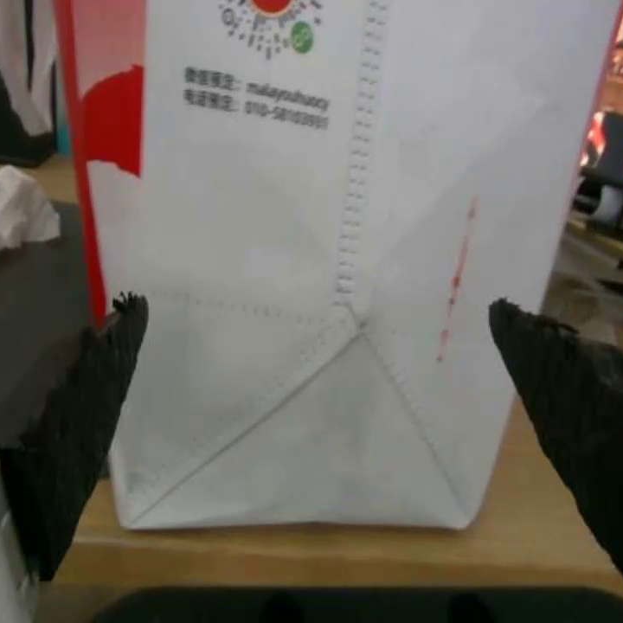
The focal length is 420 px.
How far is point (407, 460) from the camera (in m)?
0.218
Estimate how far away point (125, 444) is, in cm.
20.3
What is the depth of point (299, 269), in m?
0.187
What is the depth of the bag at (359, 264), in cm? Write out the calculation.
Physical size ≈ 21.5 cm
Edges: (100, 264), (553, 264)
Size in the image = 553 − 100 = 453 px
Distance from the camera = focal length × physical size ÷ size in the image = 420 × 21.5 ÷ 453 = 19.9 cm
